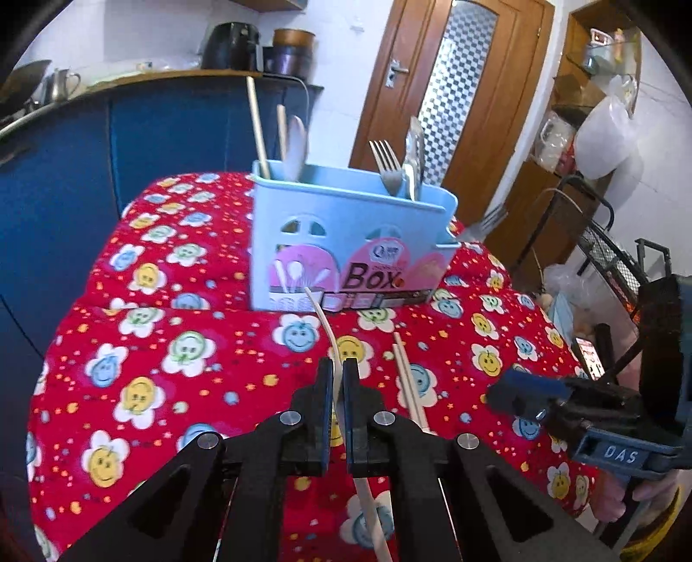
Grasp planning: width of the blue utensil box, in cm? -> about 12.4 centimeters
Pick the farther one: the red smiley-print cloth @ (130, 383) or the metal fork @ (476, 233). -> the metal fork
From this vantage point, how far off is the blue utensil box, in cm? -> about 18.3 centimeters
